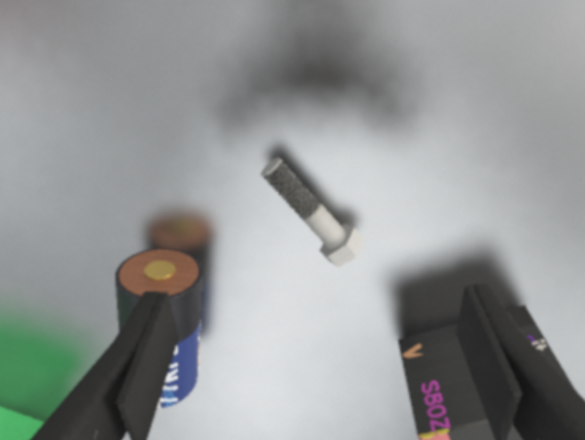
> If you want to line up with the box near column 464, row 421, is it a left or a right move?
right
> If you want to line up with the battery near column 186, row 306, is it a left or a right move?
left
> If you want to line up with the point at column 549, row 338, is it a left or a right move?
right
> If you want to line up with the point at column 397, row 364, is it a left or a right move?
right
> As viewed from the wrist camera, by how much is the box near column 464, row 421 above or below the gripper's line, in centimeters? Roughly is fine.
down: 7 cm
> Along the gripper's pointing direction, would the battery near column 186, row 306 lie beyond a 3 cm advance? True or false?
true
